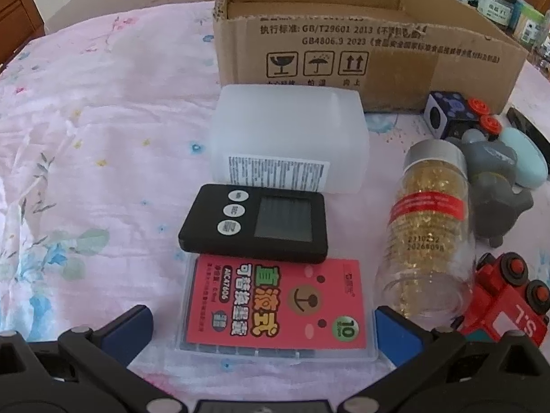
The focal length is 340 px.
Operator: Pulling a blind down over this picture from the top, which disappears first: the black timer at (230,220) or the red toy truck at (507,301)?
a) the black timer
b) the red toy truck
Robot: a) the black timer
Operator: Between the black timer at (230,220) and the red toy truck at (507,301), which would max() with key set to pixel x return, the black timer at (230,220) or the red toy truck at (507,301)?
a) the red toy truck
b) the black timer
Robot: a) the red toy truck
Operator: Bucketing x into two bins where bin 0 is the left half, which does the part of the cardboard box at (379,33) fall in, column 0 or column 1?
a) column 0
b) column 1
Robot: b) column 1
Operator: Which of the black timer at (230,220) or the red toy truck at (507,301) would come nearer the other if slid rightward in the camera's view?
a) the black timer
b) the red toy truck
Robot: a) the black timer
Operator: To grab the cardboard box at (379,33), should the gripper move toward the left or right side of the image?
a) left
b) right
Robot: b) right
